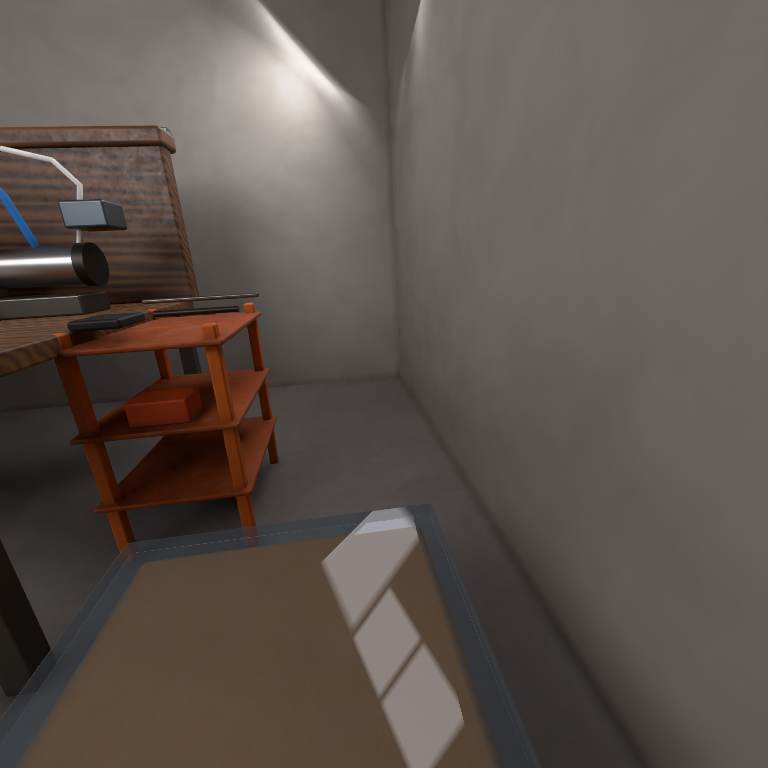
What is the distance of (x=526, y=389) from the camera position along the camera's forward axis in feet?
3.35

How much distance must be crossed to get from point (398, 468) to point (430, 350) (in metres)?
0.67

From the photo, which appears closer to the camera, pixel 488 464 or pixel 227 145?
pixel 488 464

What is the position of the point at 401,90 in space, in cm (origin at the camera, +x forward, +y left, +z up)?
(213.7, -10.0, 167.9)

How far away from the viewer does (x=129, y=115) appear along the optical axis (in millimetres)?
2345

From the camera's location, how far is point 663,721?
650mm

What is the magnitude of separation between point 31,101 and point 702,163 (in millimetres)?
3411

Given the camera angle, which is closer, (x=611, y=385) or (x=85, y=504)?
(x=611, y=385)

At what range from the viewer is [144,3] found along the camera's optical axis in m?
2.19

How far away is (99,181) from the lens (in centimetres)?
174.4

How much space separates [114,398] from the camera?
2861mm

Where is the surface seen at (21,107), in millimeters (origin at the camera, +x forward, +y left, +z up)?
(2261, 2194, 1673)

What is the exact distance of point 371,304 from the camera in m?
2.91

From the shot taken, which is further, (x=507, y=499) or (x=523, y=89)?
(x=507, y=499)

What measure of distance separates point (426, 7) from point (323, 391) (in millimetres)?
2170

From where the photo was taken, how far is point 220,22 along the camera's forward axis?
2269mm

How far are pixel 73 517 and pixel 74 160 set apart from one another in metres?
1.58

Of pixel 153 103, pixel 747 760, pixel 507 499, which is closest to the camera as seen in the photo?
pixel 747 760

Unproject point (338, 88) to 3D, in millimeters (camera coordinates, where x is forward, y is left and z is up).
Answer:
(2454, 299, 1941)

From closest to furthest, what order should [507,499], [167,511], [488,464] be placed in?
[507,499] → [488,464] → [167,511]

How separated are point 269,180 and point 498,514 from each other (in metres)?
2.53

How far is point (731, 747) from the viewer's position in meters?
0.53

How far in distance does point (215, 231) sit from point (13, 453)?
179.1 centimetres
